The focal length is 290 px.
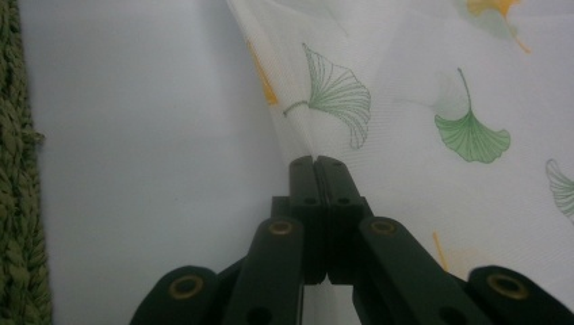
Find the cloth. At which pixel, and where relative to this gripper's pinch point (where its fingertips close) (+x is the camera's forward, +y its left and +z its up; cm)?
(406, 102), offset (4.7, -5.6, 4.1)

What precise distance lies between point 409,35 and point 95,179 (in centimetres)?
17.9

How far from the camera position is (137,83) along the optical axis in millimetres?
129

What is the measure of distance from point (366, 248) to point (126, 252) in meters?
0.093

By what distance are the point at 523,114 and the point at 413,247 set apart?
0.569 ft

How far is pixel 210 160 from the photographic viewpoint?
0.417 feet

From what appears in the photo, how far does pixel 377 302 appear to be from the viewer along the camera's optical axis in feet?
0.209

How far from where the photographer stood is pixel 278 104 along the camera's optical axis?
0.414ft

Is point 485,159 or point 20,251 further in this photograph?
point 485,159

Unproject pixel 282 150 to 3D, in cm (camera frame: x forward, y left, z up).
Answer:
(12.4, 0.2, 0.5)

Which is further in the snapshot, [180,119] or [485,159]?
[485,159]

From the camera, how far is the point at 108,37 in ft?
0.432

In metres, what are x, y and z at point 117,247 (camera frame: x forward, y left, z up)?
(0.113, 0.066, -0.032)

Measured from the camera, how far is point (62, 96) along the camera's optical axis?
0.399 feet

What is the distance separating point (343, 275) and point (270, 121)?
71mm

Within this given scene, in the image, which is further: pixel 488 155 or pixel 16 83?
pixel 488 155

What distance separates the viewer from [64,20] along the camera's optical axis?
129mm

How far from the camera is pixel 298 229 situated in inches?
2.77
